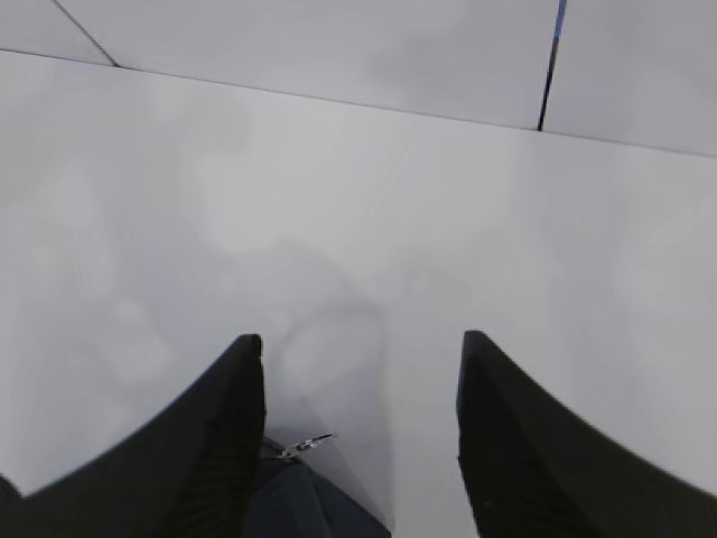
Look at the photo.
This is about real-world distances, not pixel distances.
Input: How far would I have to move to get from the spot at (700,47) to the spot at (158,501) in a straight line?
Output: Approximately 0.348 meters
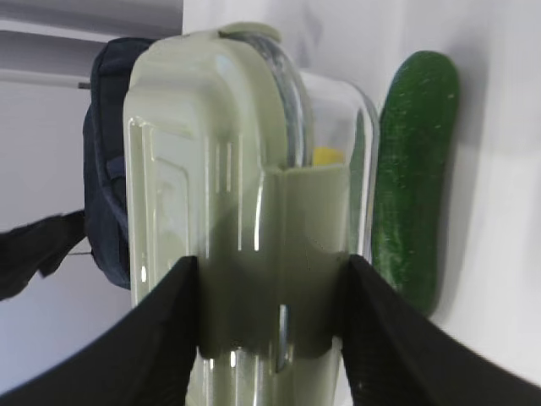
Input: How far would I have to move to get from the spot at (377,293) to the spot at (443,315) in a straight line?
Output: Approximately 0.201 meters
